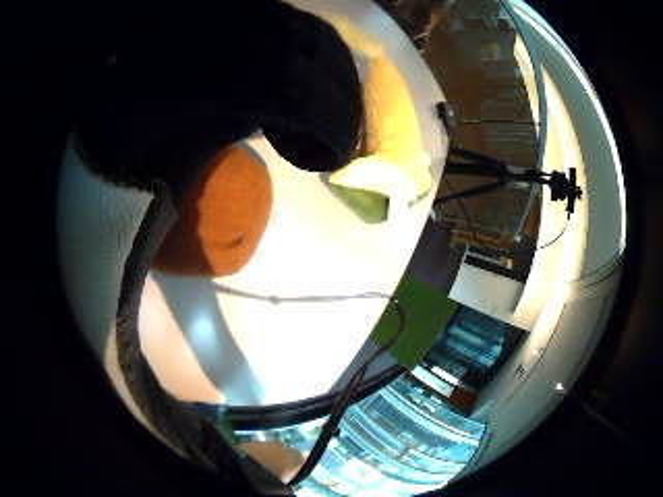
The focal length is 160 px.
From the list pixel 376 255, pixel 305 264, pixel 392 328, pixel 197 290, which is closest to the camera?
pixel 197 290

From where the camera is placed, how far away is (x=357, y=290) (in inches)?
9.05

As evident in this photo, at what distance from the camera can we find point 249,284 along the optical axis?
0.134 meters

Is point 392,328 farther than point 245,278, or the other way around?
point 392,328

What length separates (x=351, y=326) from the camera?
249mm

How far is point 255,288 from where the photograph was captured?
139 millimetres

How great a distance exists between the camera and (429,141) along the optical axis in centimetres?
24.9

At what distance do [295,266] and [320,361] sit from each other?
8.04 inches

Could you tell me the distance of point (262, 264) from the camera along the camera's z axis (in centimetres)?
13.8

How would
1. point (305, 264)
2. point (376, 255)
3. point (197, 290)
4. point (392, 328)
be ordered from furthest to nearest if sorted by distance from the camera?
point (392, 328) > point (376, 255) > point (305, 264) > point (197, 290)

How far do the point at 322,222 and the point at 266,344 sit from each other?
0.165 meters

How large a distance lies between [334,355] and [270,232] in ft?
0.849

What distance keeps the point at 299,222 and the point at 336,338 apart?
208 millimetres

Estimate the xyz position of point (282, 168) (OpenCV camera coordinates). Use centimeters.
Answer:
(-4.7, -6.2, 12.6)

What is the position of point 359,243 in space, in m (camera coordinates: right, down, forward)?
(0.030, 0.006, 0.204)

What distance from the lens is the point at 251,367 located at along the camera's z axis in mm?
154

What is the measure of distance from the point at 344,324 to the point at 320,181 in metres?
0.218

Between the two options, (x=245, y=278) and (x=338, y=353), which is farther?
(x=338, y=353)

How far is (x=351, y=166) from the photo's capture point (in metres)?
0.138

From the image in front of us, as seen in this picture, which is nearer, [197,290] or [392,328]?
[197,290]

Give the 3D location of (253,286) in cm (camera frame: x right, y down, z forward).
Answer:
(-8.0, 4.6, 13.7)

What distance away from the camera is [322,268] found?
0.180m
